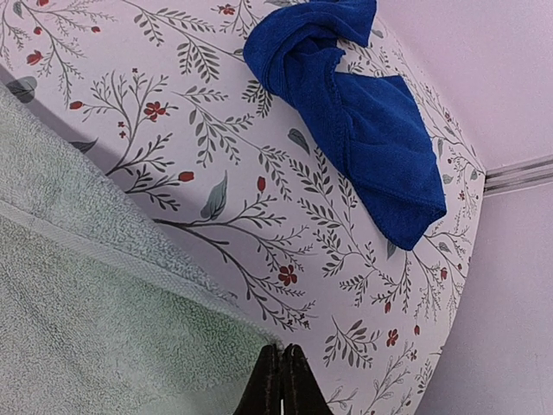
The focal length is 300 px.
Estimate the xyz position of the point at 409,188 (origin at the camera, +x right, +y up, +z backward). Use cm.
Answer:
(11.8, 1.6, -24.8)

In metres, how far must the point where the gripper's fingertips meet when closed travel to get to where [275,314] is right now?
0.094

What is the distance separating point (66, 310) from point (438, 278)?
1.070 feet

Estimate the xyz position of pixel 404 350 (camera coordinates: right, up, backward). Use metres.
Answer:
(0.121, -0.139, -0.241)

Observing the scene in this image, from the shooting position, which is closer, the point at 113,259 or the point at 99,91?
the point at 113,259

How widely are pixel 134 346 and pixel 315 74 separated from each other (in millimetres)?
203

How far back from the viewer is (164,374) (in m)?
0.129

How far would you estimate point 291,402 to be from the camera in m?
0.062

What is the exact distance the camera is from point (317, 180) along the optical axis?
0.716 feet

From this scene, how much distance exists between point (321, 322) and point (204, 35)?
230 millimetres

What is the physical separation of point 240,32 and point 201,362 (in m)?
0.229

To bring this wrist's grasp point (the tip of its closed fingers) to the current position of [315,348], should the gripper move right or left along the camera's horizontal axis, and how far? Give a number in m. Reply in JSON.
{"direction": "right", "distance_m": 0.026}

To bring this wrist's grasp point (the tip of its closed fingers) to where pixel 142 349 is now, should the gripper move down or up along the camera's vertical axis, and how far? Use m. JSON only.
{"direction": "down", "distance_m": 0.022}

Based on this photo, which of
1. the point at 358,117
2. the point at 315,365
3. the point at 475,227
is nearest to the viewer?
the point at 315,365

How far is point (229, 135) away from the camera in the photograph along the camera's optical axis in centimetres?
18.9

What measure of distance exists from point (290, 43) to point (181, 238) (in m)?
0.148

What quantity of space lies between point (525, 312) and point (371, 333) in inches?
8.84

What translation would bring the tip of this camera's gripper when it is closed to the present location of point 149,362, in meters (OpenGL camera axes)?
(-0.069, -0.030, -0.036)

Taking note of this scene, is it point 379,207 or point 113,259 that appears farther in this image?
point 379,207

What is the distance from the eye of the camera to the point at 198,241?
17.0 cm

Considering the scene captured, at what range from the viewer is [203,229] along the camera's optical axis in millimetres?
172

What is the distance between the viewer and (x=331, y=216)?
219 millimetres

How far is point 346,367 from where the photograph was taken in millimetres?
206

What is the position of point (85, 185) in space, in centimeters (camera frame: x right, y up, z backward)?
(-9.4, 1.0, -12.2)

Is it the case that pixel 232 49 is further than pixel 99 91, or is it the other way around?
pixel 232 49

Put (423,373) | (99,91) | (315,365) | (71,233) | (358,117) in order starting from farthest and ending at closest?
(423,373) → (358,117) → (315,365) → (99,91) → (71,233)

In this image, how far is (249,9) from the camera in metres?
0.214
